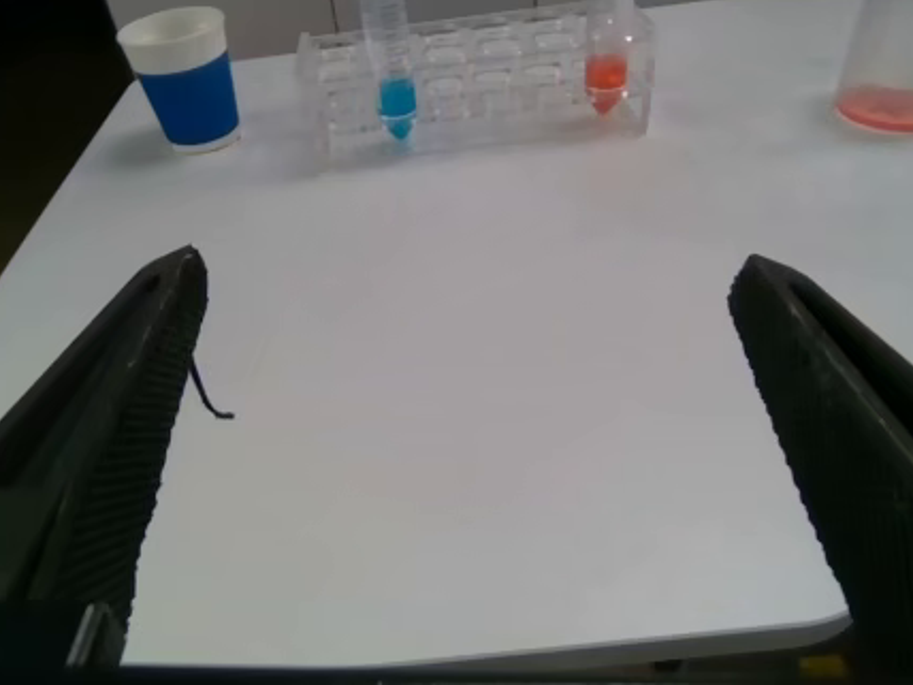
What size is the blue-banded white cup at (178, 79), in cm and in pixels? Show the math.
Actual span ≈ 10.6 cm
Opposite edges: (168, 12), (189, 151)
Span in the image = √((189 − 168)² + (151 − 12)²) = 141 px
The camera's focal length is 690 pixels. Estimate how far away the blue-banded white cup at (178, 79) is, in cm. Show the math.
Depth = focal length × actual span / span in the image = 690 × 10.6 / 141 = 51.9 cm
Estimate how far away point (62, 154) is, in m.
2.351
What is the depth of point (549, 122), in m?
0.486
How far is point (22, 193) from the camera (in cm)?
219.2
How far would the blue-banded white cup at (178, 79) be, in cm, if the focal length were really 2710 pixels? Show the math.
Depth = focal length × actual span / span in the image = 2710 × 10.6 / 141 = 203.7 cm
